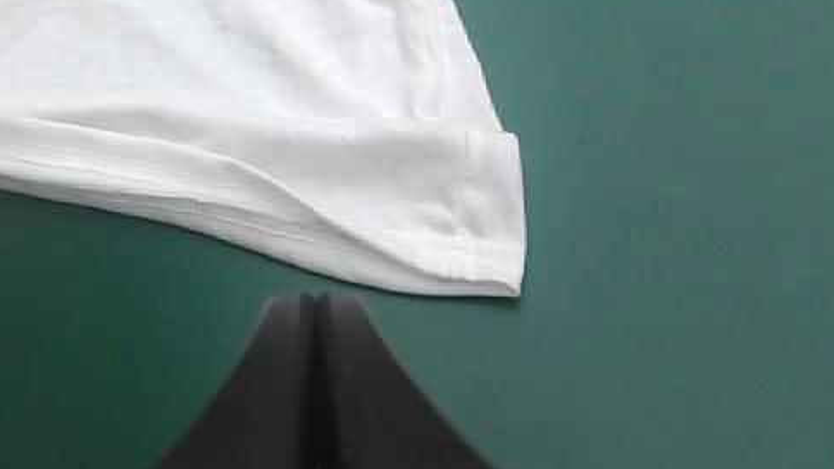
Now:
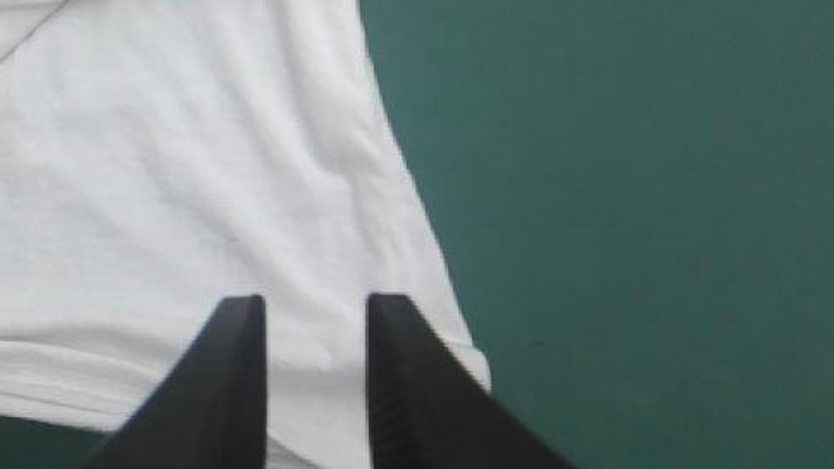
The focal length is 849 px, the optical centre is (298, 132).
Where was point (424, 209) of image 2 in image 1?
[466, 31]
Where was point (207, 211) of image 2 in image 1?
[256, 34]
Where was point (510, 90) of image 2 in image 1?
out of view
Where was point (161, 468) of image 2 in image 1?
on the gripper
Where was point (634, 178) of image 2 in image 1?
[686, 1]
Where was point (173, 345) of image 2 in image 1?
[208, 135]
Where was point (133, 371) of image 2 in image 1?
[168, 154]
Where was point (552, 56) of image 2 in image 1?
out of view
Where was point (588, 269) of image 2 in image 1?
[635, 79]
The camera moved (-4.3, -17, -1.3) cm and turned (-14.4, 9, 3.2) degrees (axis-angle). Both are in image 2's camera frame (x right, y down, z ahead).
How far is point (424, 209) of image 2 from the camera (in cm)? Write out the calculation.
Same point in image 1: (466, 31)
Lens distortion: small
With the camera's turn undone = (466, 31) rotated by (14.4, -9, -3.2) degrees = (324, -199)
Disparity in y = -199 - 209 = -408 px
Pixels from centre = -199 - 132 = -331 px
Depth = (focal length * move down - pixels from centre * move ahead) / disparity = (849 * (-17) - (-331) * (-1.3)) / (-408) = (-14433 - 430.3) / (-408) = -14863.3 / (-408) = 36.4 cm
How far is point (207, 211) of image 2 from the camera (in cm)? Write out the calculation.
Same point in image 1: (256, 34)
Lens distortion: small
With the camera's turn undone = (256, 34) rotated by (14.4, -9, -3.2) degrees = (100, -192)
Disparity in y = -192 - 211 = -403 px
Pixels from centre = -192 - 132 = -324 px
Depth = (focal length * move down - pixels from centre * move ahead) / disparity = (849 * (-17) - (-324) * (-1.3)) / (-403) = (-14433 - 421.2) / (-403) = -14854.2 / (-403) = 36.9 cm
